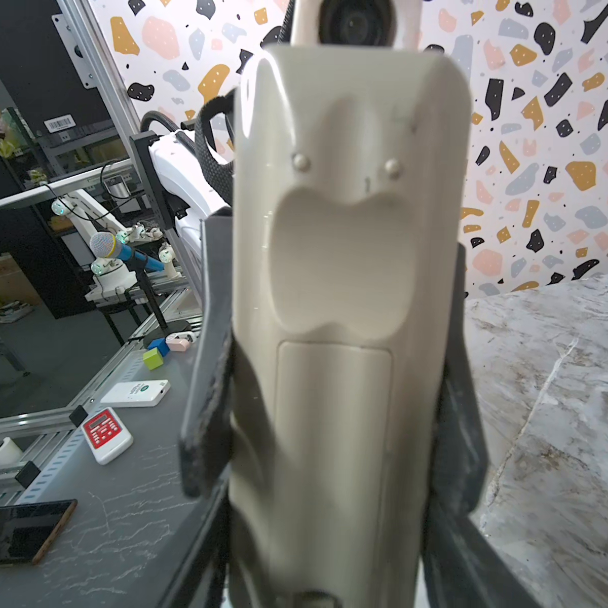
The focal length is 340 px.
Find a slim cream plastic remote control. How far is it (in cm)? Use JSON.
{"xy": [352, 167], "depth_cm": 6.8}
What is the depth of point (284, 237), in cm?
7.1
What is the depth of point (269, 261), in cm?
7.2
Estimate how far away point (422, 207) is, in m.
0.070
